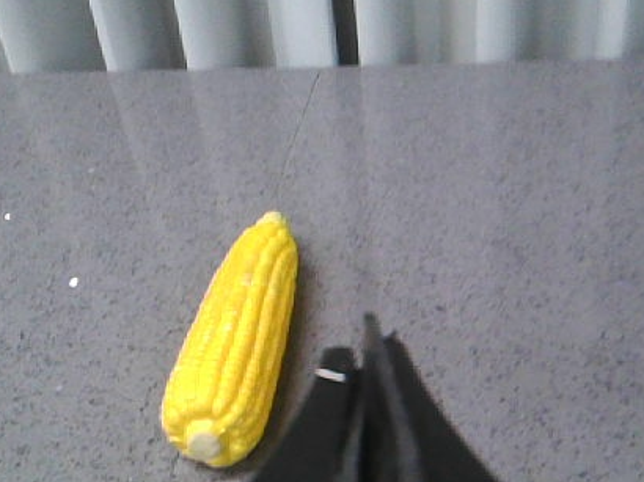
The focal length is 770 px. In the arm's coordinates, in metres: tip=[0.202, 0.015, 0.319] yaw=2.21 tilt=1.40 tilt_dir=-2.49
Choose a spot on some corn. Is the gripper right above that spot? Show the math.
Corn: pixel (234, 339)
Going straight down, the gripper lands: below the image
Gap right in the image ~ -0.075 m
Gap up in the image ~ 0.197 m
Image right, in the arm's axes = (cos(yaw), sin(yaw)) = (cos(2.21), sin(2.21)) = (-0.597, 0.803)
Image up, in the arm's axes = (-sin(yaw), cos(yaw)) = (-0.803, -0.597)
Move = gap right * image right + gap up * image up = -0.075 * (-0.597, 0.803) + 0.197 * (-0.803, -0.597) = (-0.113, -0.178) m
New position = tip + move = (0.202, 0.015) + (-0.113, -0.178) = (0.089, -0.163) m
Length of the move = sqrt((-0.113)**2 + (-0.178)**2) = 0.211 m
Lined up (within 0.02 m)? 0.211 >= 0.02, so no
